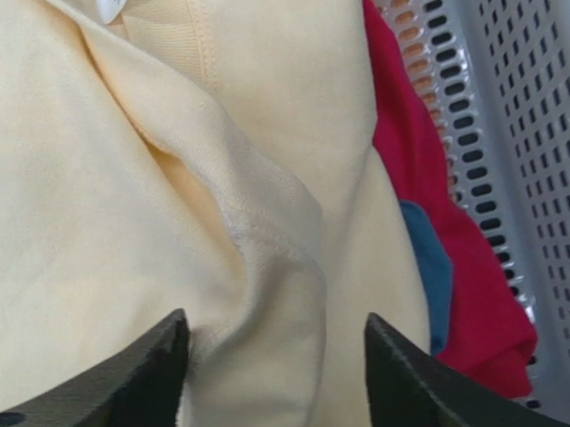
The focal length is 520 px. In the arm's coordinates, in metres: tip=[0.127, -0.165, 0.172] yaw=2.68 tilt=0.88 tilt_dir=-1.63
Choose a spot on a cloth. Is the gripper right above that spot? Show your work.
Cloth: pixel (98, 175)
Where the gripper would land: (286, 321)
Offset right in the image ≈ -0.058 m
Offset up in the image ≈ 0.044 m
Image right, in the arm's axes = (cos(yaw), sin(yaw)) = (cos(2.68), sin(2.68)) = (-0.895, 0.445)
Image up, in the arm's axes = (-sin(yaw), cos(yaw)) = (-0.445, -0.895)
Move = offset right · image right + offset up · image up = -0.058 · (-0.895, 0.445) + 0.044 · (-0.445, -0.895) = (0.032, -0.065) m
New position = tip + move = (0.127, -0.165) + (0.032, -0.065) = (0.159, -0.230) m
Length of the move = √(0.032² + (-0.065)²) = 0.072 m
Lined up (within 0.02 m)? 0.072 ≥ 0.02, so no
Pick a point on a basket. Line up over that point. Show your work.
Basket: pixel (505, 30)
Where the gripper would land: (286, 321)
Offset right in the image ≈ 0.052 m
Offset up in the image ≈ 0.118 m
Image right, in the arm's axes = (cos(yaw), sin(yaw)) = (cos(2.68), sin(2.68)) = (-0.895, 0.445)
Image up, in the arm's axes = (-sin(yaw), cos(yaw)) = (-0.445, -0.895)
Move = offset right · image right + offset up · image up = 0.052 · (-0.895, 0.445) + 0.118 · (-0.445, -0.895) = (-0.099, -0.082) m
New position = tip + move = (0.127, -0.165) + (-0.099, -0.082) = (0.028, -0.247) m
Length of the move = √((-0.099)² + (-0.082)²) = 0.129 m
Lined up to begin with (within 0.02 m)? 0.129 ≥ 0.02, so no
